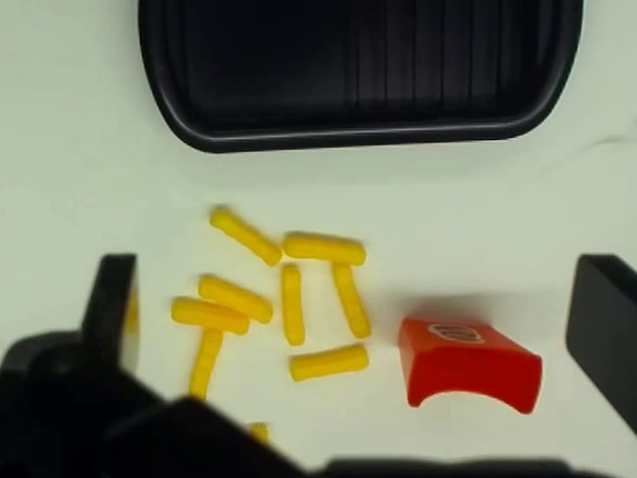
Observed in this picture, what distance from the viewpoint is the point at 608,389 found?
15.8cm

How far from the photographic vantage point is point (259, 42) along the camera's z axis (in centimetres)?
48.9

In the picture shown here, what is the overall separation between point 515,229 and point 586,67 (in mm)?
110

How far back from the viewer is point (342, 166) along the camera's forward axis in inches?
20.78

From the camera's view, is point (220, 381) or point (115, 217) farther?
point (220, 381)

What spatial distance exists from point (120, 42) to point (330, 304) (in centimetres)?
22.4

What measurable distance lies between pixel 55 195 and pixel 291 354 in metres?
0.20

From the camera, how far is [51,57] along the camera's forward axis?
0.49 metres

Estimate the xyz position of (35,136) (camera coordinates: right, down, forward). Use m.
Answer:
(-0.186, -0.067, 0.505)

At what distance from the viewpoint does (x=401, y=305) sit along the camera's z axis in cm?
56.1

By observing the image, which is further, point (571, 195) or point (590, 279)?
point (571, 195)

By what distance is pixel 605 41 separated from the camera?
1.713 feet

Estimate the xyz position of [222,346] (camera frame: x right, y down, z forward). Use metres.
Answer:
(-0.067, 0.074, 0.559)

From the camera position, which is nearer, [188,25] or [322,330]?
[188,25]

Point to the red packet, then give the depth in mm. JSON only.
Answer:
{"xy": [470, 368], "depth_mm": 508}

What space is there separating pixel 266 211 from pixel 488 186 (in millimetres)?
144

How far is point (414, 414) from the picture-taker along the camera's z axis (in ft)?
1.92

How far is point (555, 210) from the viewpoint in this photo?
55.0 cm
